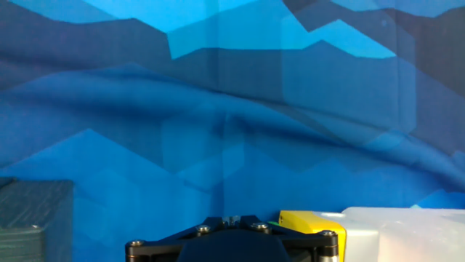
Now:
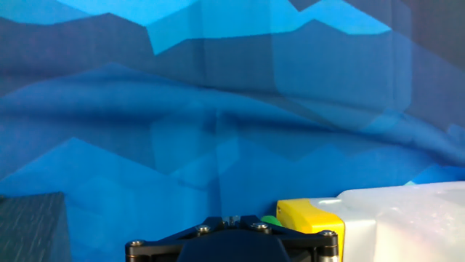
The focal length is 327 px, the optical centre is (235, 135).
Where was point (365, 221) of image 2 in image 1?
[368, 231]
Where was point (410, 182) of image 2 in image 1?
[415, 205]
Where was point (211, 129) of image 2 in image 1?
[219, 132]
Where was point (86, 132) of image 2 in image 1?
[100, 124]
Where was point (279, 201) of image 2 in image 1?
[281, 211]
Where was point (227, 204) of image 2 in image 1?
[229, 209]
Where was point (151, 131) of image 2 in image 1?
[162, 129]
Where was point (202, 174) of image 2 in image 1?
[207, 176]
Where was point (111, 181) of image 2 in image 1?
[119, 174]
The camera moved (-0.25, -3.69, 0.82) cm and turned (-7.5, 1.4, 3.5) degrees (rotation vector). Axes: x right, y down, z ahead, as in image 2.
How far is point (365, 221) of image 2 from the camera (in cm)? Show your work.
In image 1: (368, 231)
Lens distortion: small
Corrected for the turn = (368, 231) rotated by (7.5, -1.4, -3.5) degrees = (359, 178)
Shift in y = 178 - 221 = -43 px
Pixels from centre = 178 - 135 = 43 px
Depth = (focal length * move down - pixels from centre * move ahead) / shift = (327 * (-3.69) - 43 * 0.82) / (-43) = (-1206.63 - 35.26) / (-43) = -1241.89 / (-43) = 28.9 cm
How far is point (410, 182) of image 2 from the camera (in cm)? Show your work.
In image 1: (415, 205)
Lens distortion: small
Corrected for the turn = (415, 205) rotated by (7.5, -1.4, -3.5) degrees = (404, 150)
Shift in y = 150 - 182 = -32 px
Pixels from centre = 150 - 135 = 15 px
Depth = (focal length * move down - pixels from centre * move ahead) / shift = (327 * (-3.69) - 15 * 0.82) / (-32) = (-1206.63 - 12.3) / (-32) = -1218.93 / (-32) = 38.1 cm
